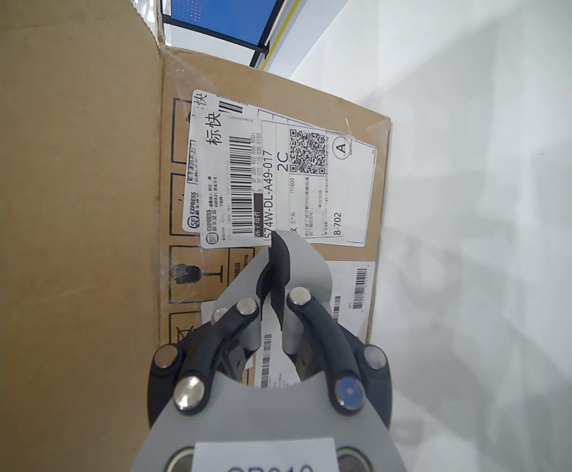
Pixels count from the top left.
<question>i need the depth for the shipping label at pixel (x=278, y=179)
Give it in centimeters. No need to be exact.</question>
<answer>That's 14 centimeters.</answer>
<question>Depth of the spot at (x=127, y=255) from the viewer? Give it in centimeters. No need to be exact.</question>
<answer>That's 10 centimeters.</answer>
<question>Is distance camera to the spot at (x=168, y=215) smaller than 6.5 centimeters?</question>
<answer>Nope.</answer>
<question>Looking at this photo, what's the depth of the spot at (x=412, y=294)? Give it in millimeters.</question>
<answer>Looks like 150 millimeters.</answer>
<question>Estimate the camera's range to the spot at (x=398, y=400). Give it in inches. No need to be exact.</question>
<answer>The depth is 6 inches.</answer>
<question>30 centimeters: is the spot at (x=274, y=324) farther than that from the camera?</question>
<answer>Nope.</answer>
